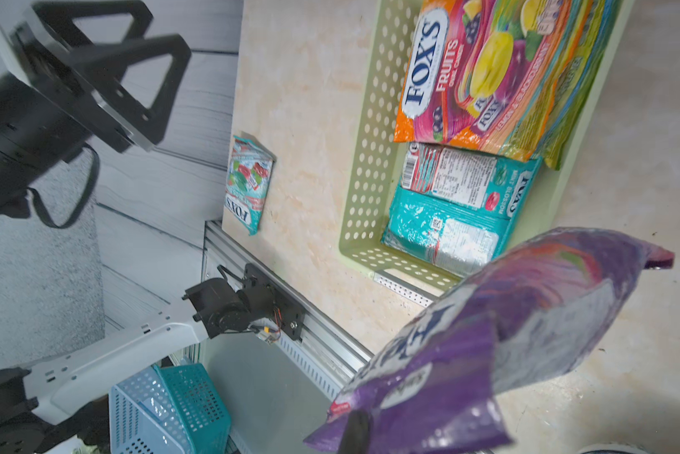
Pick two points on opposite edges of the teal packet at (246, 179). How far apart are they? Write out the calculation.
Actual span ≈ 15.5 cm
Edge pixels: (237, 218), (256, 142)
Span in the image = √((256 − 237)² + (218 − 142)²) = 78 px
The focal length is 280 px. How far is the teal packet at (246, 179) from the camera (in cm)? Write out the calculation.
Distance = focal length × actual span ÷ span in the image = 280 × 15.5 ÷ 78 = 55.6 cm
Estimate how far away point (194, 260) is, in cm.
77.4
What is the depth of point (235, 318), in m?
0.497
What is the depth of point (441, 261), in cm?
33.5
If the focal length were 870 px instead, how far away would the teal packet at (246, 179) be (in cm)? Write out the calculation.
Distance = focal length × actual span ÷ span in the image = 870 × 15.5 ÷ 78 = 172.9 cm
